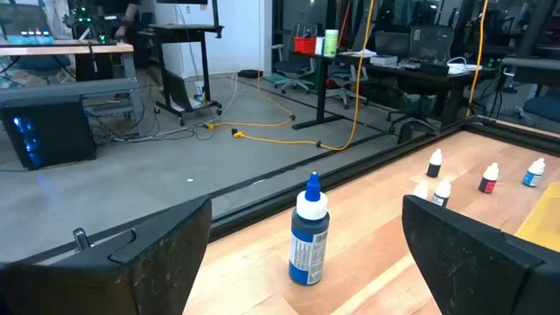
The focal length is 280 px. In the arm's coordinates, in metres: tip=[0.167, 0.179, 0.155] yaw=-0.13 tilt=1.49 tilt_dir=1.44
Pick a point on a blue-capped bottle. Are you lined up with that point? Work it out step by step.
Blue-capped bottle: pixel (308, 229)
Going straight down, the gripper lands: below the picture
Error right in the picture: about 0.017 m
Error up in the picture: about 0.109 m
Picture right, in the arm's axes = (cos(yaw), sin(yaw)) = (cos(-0.13), sin(-0.13)) = (0.992, -0.130)
Picture up, in the arm's axes = (-sin(yaw), cos(yaw)) = (0.130, 0.992)
Move = error right * picture right + error up * picture up = 0.017 * (0.992, -0.130) + 0.109 * (0.130, 0.992) = (0.031, 0.106) m
Goal = tip + move = (0.167, 0.179) + (0.031, 0.106) = (0.198, 0.285) m
Length of the move = sqrt(0.031^2 + 0.106^2) = 0.110 m
Lined up (within 0.02 m)? 0.110 >= 0.02, so no
